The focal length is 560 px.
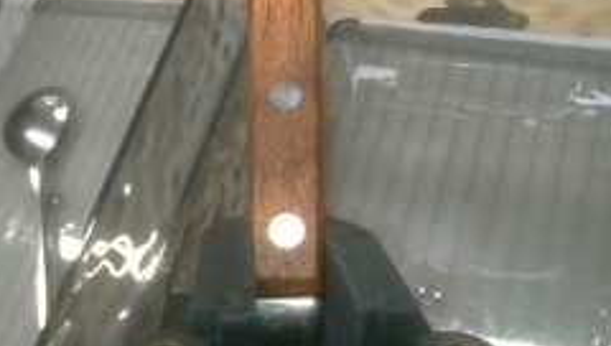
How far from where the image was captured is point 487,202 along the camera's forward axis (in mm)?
233

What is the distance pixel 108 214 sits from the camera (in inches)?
6.64

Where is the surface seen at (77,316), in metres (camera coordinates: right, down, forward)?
(-0.070, 0.044, 0.160)

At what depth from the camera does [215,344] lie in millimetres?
67

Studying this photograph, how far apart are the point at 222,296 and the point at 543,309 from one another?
0.564 ft

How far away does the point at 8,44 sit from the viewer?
308mm

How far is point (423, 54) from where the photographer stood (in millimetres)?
270

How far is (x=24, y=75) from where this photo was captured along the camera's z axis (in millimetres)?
300

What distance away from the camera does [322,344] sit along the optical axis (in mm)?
86

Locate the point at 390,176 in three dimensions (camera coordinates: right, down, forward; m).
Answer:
(0.035, 0.002, 0.243)

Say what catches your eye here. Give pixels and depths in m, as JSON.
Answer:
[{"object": "spoon", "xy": [36, 131], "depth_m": 0.280}]

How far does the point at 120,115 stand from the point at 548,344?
21.5 centimetres

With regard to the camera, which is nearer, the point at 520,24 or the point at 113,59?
the point at 520,24

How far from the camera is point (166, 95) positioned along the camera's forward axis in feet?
0.634

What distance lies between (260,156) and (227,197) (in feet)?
0.366

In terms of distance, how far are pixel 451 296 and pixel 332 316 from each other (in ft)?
0.477

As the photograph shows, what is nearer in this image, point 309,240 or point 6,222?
point 309,240

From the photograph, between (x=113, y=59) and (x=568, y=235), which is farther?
(x=113, y=59)
